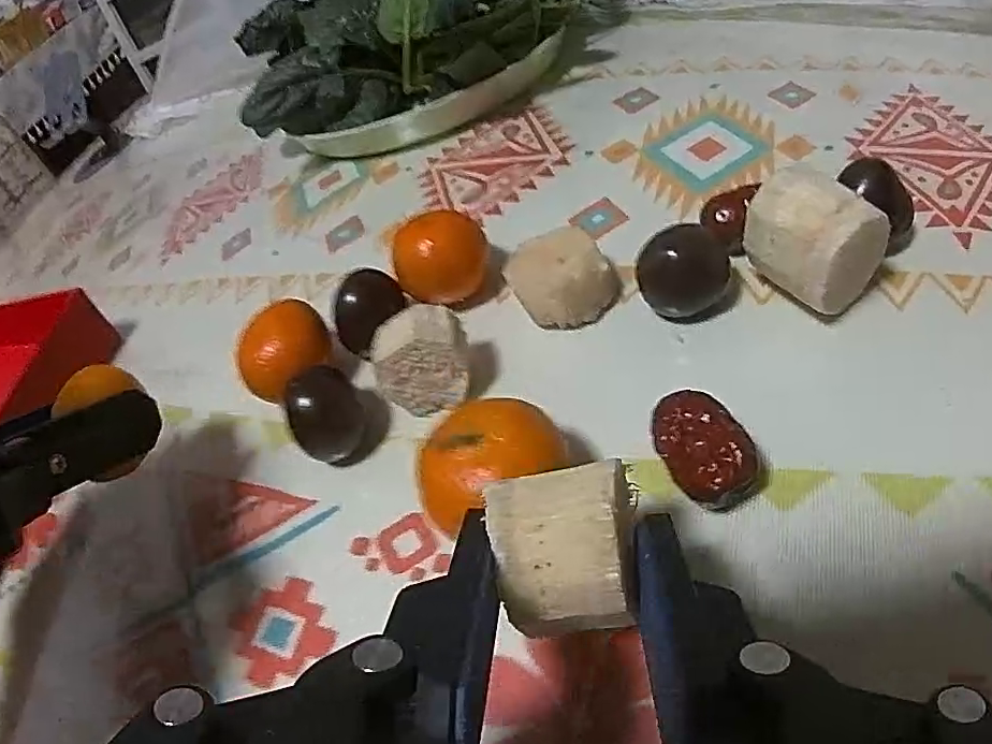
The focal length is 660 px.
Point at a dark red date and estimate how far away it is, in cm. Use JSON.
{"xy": [704, 449], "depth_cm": 14.3}
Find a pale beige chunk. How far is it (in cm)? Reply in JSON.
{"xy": [555, 526], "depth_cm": 10.8}
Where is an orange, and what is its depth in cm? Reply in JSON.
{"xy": [490, 439], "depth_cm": 14.1}
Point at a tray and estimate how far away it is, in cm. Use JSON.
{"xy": [24, 337], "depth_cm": 29.1}
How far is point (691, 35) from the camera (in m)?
0.319
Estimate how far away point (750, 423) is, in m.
0.162
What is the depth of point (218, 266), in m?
0.284
